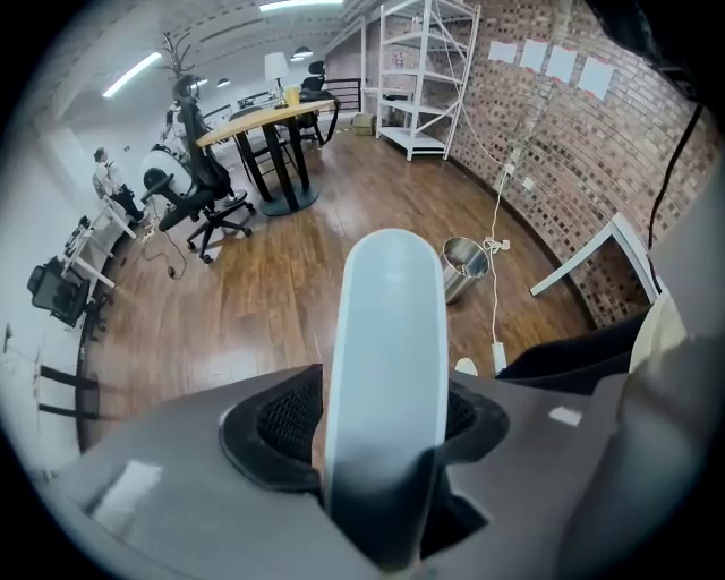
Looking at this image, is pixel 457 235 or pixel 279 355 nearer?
pixel 279 355

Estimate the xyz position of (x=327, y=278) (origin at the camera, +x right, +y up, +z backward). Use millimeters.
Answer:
(-214, 36, -977)

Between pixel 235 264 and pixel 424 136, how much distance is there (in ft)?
8.942

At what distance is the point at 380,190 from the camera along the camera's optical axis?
1.424m

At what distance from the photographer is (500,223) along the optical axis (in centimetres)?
127.7

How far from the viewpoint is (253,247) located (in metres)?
1.097

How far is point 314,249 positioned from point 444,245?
0.778 metres

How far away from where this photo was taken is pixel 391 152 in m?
1.915

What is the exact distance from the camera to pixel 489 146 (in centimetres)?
123.7

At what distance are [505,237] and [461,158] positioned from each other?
1228 millimetres

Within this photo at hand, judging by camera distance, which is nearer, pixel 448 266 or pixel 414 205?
pixel 448 266

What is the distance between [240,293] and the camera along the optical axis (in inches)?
36.09

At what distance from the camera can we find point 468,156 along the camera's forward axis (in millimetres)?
1545

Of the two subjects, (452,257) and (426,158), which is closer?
(452,257)

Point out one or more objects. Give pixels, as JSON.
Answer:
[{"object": "trash can", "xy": [465, 269]}]

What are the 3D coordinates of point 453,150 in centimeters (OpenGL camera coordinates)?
(111.7, 169.4, -169.1)

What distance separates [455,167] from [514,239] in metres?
1.262

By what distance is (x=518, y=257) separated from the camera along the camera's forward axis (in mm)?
1091
